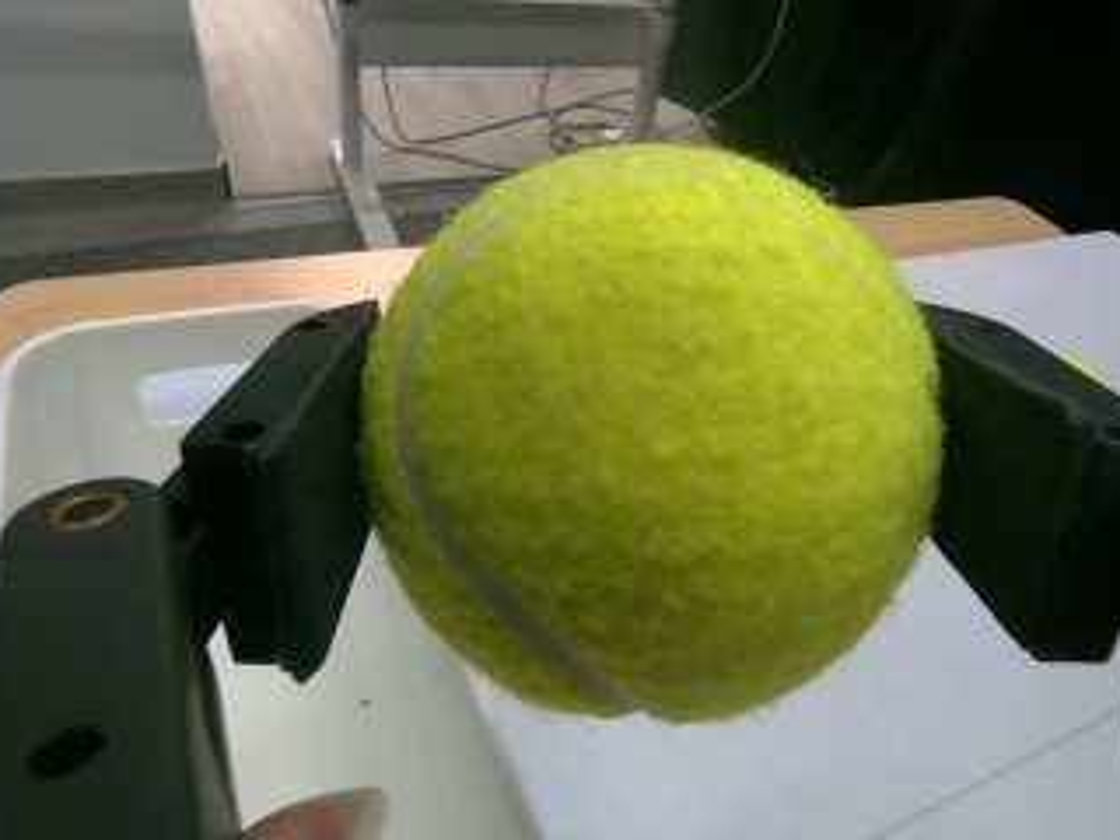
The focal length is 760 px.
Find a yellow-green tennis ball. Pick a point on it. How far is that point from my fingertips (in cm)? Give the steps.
Where the fingertips would meet: at (625, 387), depth ≈ 10.8 cm
Yellow-green tennis ball: at (656, 428), depth ≈ 7.6 cm
Forward = object depth - fingertip depth = 7.6 - 10.8 = -3.2 cm
Right of the fingertips ≈ 0.2 cm
Down from the fingertips ≈ 0.5 cm
Distance = sqrt(forward^2 + right^2 + down^2) = sqrt((-3.2)^2 + 0.2^2 + 0.5^2) = 3.2 cm
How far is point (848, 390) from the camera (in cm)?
8.0
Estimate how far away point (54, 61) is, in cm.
140.8
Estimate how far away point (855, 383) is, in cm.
8.1
